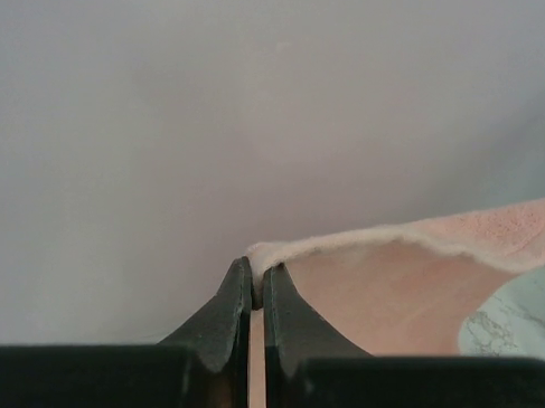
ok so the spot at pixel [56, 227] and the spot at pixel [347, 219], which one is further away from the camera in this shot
the spot at pixel [347, 219]
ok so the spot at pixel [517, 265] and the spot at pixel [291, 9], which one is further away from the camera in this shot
the spot at pixel [291, 9]
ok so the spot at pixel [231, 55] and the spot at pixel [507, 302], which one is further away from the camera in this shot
the spot at pixel [507, 302]
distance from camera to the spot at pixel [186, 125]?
31.3 cm
